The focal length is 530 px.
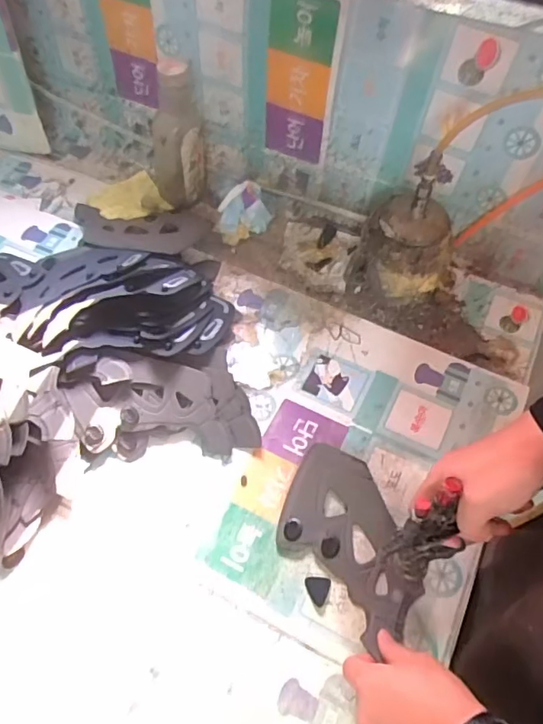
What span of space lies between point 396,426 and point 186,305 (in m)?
0.304

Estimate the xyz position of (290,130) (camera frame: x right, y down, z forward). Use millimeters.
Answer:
(28, -328, 755)

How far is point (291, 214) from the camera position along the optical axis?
0.832 meters

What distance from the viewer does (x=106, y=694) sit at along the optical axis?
491 mm

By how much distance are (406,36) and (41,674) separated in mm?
757

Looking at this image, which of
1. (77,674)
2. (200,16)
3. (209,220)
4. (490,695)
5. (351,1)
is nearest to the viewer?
(490,695)

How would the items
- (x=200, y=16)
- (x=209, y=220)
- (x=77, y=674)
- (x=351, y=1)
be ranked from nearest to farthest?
(x=77, y=674) → (x=351, y=1) → (x=200, y=16) → (x=209, y=220)

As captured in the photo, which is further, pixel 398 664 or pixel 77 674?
pixel 77 674

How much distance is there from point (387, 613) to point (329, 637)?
62 millimetres

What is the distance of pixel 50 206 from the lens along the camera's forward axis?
0.853 metres

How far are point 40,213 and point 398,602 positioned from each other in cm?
74.4

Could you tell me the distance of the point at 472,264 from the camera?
777 mm

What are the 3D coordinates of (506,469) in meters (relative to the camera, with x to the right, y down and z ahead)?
(0.180, 0.083, 0.408)

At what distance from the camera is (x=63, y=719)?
18.87 inches

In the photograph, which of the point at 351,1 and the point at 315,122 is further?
the point at 315,122

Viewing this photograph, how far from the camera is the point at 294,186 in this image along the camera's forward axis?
2.669 feet

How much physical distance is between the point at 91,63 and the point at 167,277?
0.433 m

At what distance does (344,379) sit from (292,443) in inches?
4.37

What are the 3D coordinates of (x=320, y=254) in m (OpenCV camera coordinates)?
(0.073, -0.159, 0.790)

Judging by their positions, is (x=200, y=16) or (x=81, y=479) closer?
(x=81, y=479)

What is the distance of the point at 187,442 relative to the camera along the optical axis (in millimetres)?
627

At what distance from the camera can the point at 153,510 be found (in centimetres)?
58.8

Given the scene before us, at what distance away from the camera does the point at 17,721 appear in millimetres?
476
